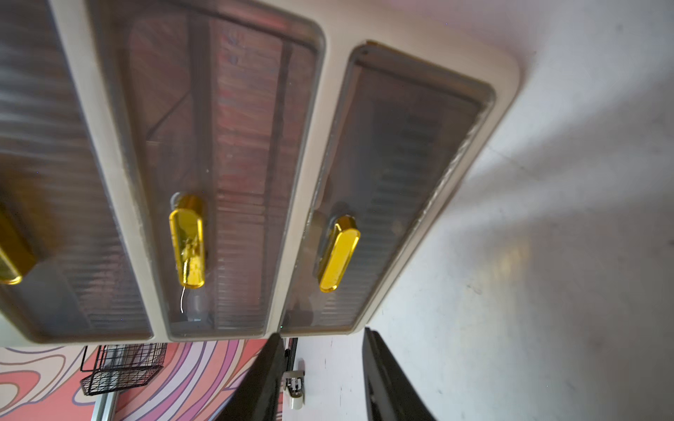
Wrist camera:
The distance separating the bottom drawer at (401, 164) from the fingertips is 83 mm.
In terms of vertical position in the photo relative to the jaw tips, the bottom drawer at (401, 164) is further up.
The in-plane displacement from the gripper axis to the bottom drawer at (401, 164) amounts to 37 mm to the right and 54 mm up.
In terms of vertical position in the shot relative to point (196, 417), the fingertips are further up.
